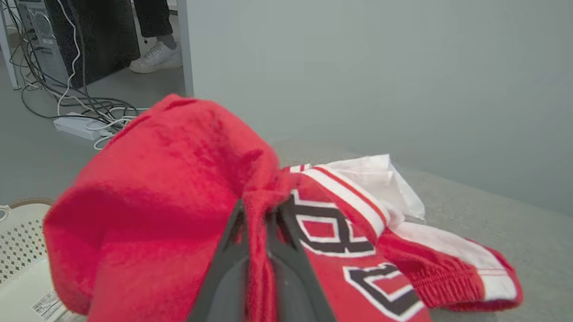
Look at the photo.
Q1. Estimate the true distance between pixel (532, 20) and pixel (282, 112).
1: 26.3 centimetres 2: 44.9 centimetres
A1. 2

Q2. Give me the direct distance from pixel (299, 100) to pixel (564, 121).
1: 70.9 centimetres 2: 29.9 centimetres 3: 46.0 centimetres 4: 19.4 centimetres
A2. 3

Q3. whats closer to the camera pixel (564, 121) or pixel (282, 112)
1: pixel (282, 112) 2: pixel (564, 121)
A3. 2

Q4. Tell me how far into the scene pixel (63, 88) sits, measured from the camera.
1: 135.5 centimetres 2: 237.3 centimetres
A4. 1

